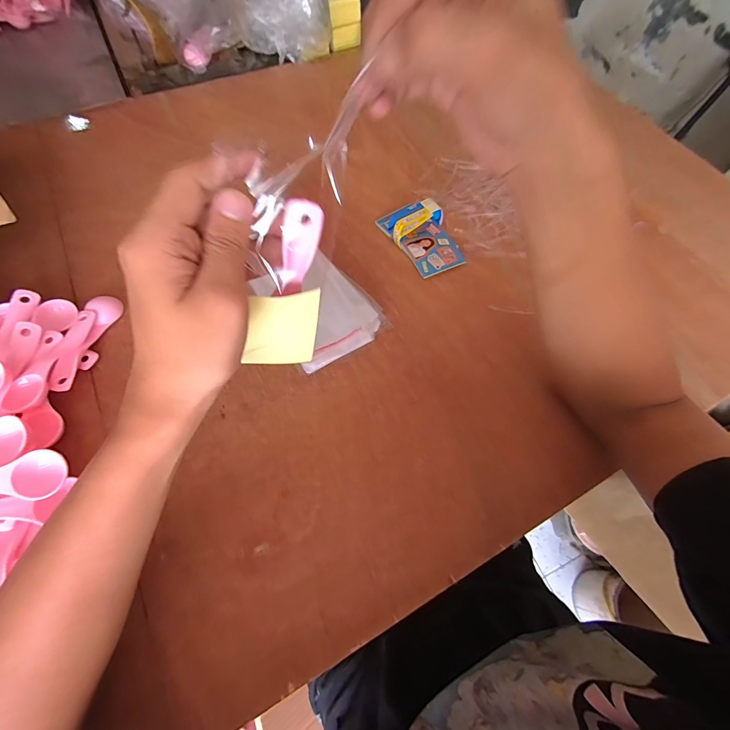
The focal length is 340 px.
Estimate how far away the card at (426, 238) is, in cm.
40.0
